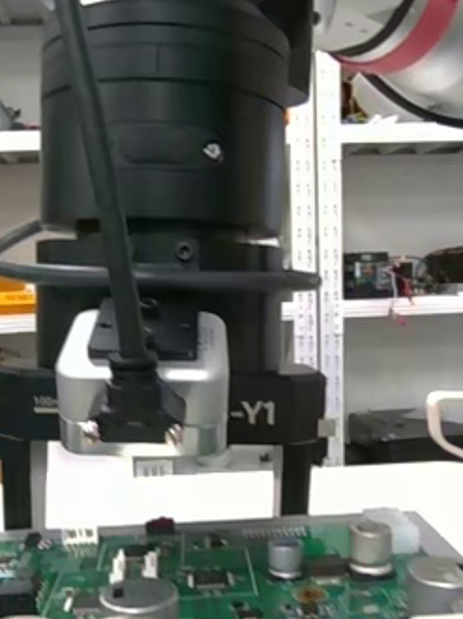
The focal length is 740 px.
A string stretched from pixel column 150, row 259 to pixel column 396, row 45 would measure 16 cm.
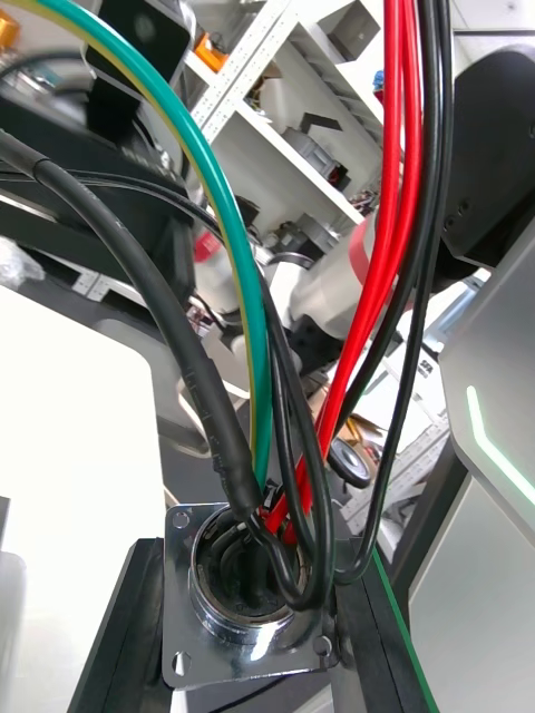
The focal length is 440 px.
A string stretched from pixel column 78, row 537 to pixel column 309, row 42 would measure 247 cm.
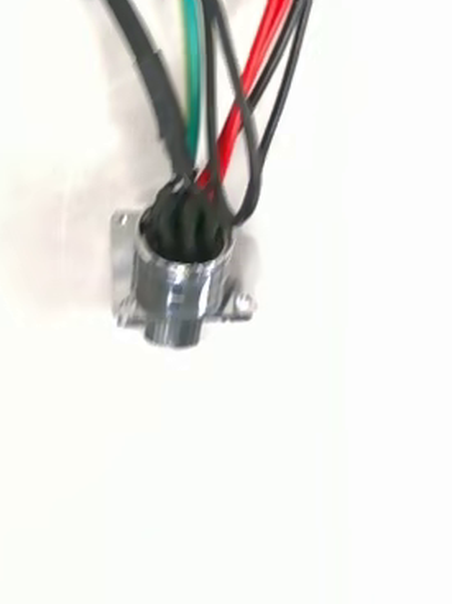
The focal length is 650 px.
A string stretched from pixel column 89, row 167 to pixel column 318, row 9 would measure 7 cm.
